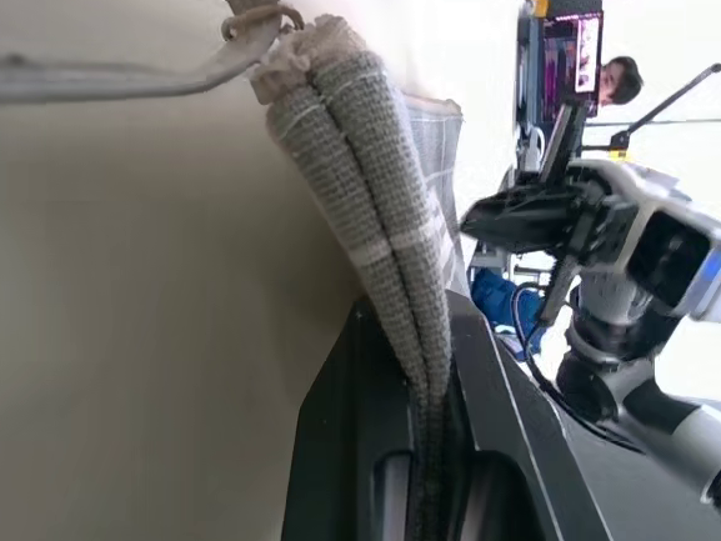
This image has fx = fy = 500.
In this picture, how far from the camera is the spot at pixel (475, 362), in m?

0.065 metres

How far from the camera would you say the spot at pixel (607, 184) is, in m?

0.255 metres

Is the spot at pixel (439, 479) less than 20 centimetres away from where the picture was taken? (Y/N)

Y

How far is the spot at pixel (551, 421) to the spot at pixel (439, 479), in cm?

1.7 centimetres

